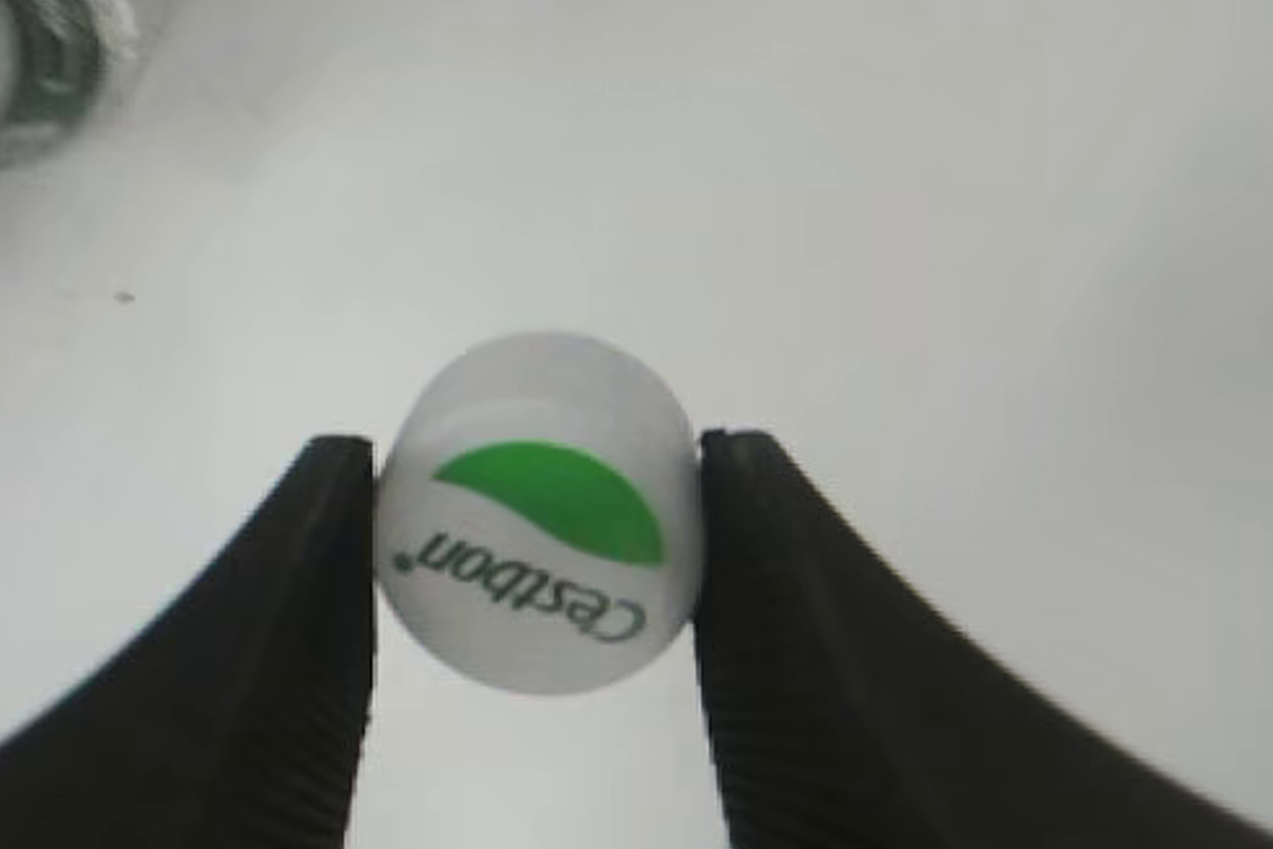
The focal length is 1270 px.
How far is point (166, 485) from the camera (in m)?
0.349
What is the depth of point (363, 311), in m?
0.347
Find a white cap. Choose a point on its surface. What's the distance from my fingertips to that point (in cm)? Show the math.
Where the fingertips would meet: pixel (542, 532), depth ~ 12.1 cm
White cap: pixel (539, 521), depth ~ 11.3 cm
Forward = object depth - fingertip depth = 11.3 - 12.1 = -0.8 cm
Right of the fingertips ~ 0.0 cm
Down from the fingertips ~ -0.3 cm
Distance = sqrt(forward**2 + right**2 + down**2) = sqrt((-0.8)**2 + 0.0**2 + (-0.3)**2) = 0.9 cm
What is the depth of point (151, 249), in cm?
34.1
